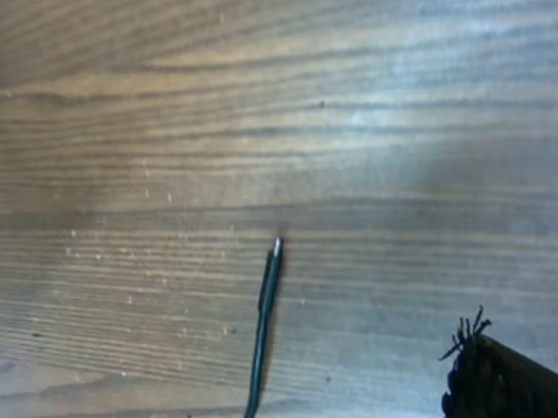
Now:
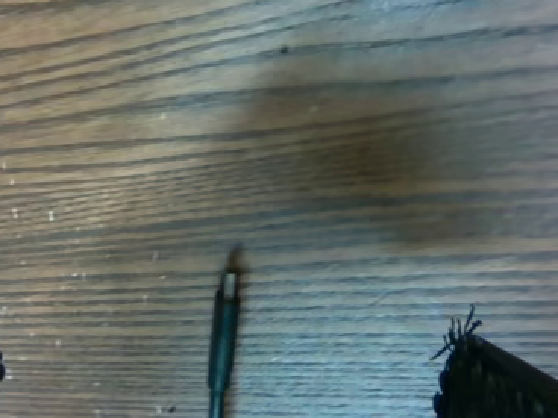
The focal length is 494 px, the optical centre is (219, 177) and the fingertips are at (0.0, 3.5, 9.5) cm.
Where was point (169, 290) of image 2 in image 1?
[239, 250]
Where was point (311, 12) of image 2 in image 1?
[339, 84]
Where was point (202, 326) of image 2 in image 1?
[257, 275]
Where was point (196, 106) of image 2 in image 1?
[265, 135]
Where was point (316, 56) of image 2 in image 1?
[340, 110]
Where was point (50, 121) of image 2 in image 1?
[175, 138]
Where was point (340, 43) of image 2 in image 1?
[355, 103]
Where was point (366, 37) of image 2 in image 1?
[371, 101]
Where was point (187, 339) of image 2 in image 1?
[247, 283]
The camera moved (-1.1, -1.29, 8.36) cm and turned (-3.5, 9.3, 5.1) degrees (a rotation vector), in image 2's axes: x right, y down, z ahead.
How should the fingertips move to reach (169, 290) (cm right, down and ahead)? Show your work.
In image 1: (239, 250)
Lens distortion: small
Corrected for the turn = (239, 250) rotated by (3.5, -9.3, -5.1) degrees = (164, 221)
Parallax in y = 221 − 290 = -69 px
Pixels from centre = 221 − 177 = 44 px
Depth = (focal length × move down − pixels from centre × move ahead) / parallax = (494 × (-1.29) − 44 × 8.36) / (-69) = (-637.26 − 367.84) / (-69) = -1005.1 / (-69) = 14.6 cm
Right of the camera = (x − centre x) × depth / focal length = (169 − 219) × 14.6 / 494 = -1.5 cm
Down from the camera = (y − centre y) × depth / focal length = (290 − 177) × 14.6 / 494 = 3.3 cm
Offset = (right, down, depth) − fingertips = (-1.5, 3.3, 14.6) − (0.0, 3.5, 9.5) = (-1.5, -0.2, 5.1) cm
Would the fingertips close on that exact spot? no
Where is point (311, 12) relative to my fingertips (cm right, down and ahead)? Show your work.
In image 1: (339, 84)
Lens distortion: small
Corrected for the turn = (339, 84) rotated by (3.5, -9.3, -5.1) degrees = (248, 48)
Parallax in x = 248 − 311 = -63 px
Pixels from centre = 248 − 219 = 29 px
Depth = (focal length × move right − pixels from centre × move ahead) / parallax = (494 × (-1.1) − 29 × 8.36) / (-63) = (-543.4 − 242.44) / (-63) = -785.84 / (-63) = 12.5 cm
Right of the camera = (x − centre x) × depth / focal length = (311 − 219) × 12.5 / 494 = 2.3 cm
Down from the camera = (y − centre y) × depth / focal length = (12 − 177) × 12.5 / 494 = -4.2 cm
Offset = (right, down, depth) − fingertips = (2.3, -4.2, 12.5) − (0.0, 3.5, 9.5) = (2.3, -7.7, 3.0) cm
Would the fingertips close on that exact spot? no
